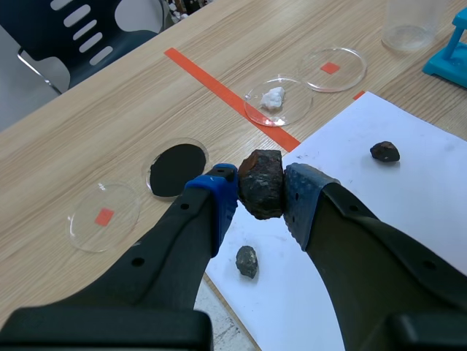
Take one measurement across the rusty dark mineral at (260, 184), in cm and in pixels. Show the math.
Actual size ≈ 2.2 cm
Edges: (238, 184), (282, 184)
Size in pixels = 282 − 238 = 44 px
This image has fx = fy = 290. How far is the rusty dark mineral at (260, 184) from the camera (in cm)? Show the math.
Depth = focal length × actual size / size in pixels = 290 × 2.2 / 44 = 14.5 cm
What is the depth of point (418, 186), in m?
0.28
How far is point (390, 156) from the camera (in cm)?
29.5
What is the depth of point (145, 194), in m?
0.35
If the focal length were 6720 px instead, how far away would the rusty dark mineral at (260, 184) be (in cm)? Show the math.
Depth = focal length × actual size / size in pixels = 6720 × 2.2 / 44 = 336.0 cm
